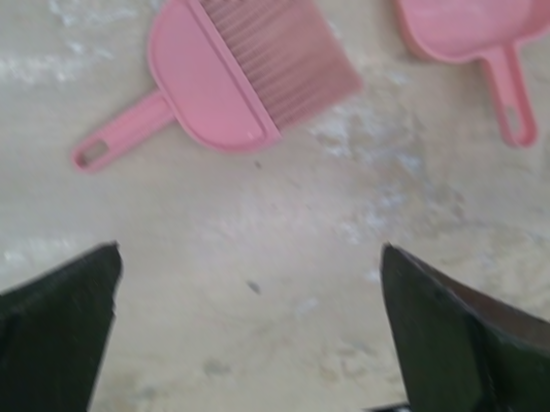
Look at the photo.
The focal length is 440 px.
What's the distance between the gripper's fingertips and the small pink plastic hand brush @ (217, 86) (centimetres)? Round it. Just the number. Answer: 18
